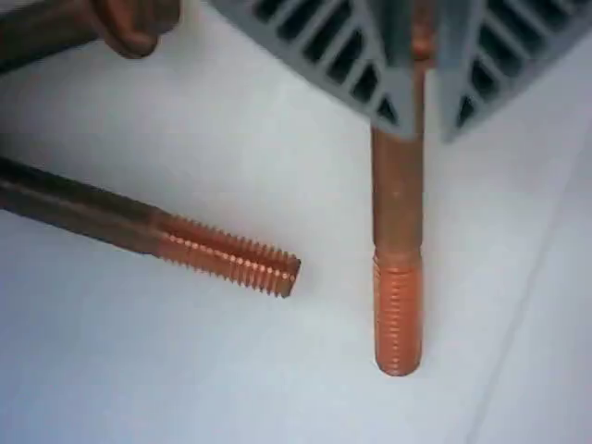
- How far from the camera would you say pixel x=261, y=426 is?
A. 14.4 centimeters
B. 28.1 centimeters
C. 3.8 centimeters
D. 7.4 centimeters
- A
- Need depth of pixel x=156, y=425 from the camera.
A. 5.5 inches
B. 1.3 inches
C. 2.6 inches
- A
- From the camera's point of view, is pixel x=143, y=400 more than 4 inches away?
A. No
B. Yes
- B
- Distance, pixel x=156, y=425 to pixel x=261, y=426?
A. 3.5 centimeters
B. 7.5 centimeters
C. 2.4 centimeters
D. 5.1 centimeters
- A
